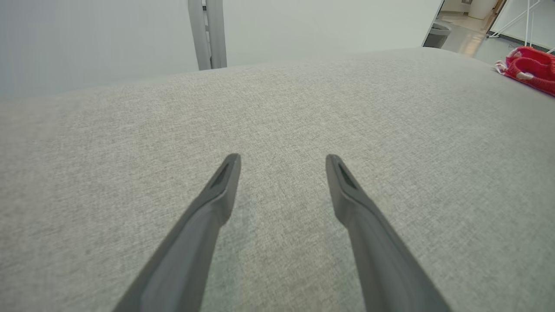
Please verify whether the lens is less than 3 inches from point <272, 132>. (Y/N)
N
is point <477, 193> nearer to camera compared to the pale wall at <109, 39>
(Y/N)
Y
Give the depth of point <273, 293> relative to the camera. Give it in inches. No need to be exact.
4 inches
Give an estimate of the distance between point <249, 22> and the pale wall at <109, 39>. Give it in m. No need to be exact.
0.31 meters
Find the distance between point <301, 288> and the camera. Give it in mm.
96 millimeters
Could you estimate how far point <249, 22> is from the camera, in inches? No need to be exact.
21 inches
